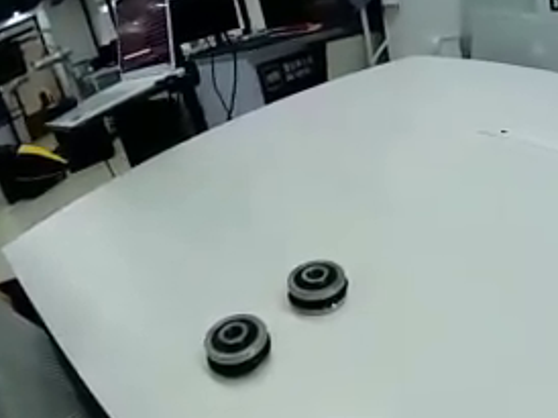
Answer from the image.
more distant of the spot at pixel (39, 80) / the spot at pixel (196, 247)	the spot at pixel (39, 80)
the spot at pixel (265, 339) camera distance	0.26 m
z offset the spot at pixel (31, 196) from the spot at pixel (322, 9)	0.94 m
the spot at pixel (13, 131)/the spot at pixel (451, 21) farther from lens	the spot at pixel (13, 131)
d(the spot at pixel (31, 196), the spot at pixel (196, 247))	3.93 m
